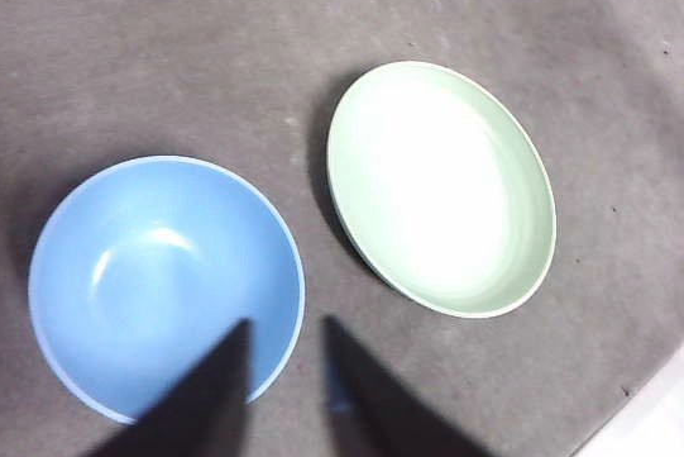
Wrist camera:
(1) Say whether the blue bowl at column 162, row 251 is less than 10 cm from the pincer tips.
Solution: No
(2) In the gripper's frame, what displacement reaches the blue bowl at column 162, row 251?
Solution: 76 mm to the left, 79 mm down and 201 mm forward
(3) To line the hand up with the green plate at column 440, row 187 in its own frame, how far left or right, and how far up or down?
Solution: 117 mm to the right and 80 mm down
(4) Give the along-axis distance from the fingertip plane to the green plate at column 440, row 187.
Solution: 316 mm
